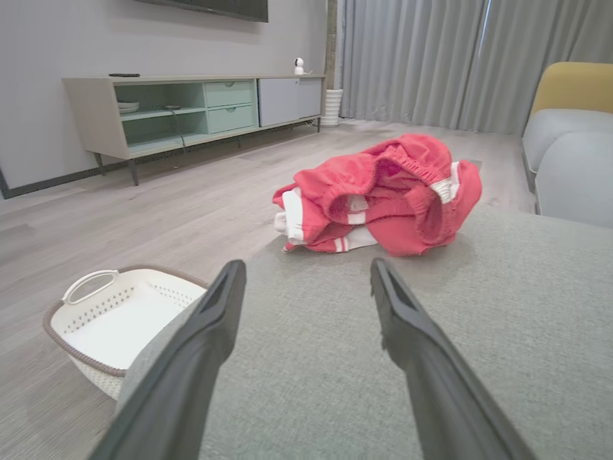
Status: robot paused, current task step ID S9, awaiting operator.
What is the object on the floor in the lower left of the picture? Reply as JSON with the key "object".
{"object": "white basket with a brown rim"}
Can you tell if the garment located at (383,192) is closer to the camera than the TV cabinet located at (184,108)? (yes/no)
Yes
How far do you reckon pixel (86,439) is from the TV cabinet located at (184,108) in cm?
173.2 centimeters
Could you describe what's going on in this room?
A gripper is held over a grey upholstered surface where a crumpled red and white garment lies. A white basket sits on the wood-look floor to the left, and a low cabinet with green drawers stands against the wall. Grey curtains hang at the back, and part of a grey and yellow piece of furniture shows on the right.
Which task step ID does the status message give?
The current task step ID is S9.
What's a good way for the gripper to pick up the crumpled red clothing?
Pinch a raised fold and lift gently.
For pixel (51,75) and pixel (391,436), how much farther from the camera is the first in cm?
130.3 centimeters
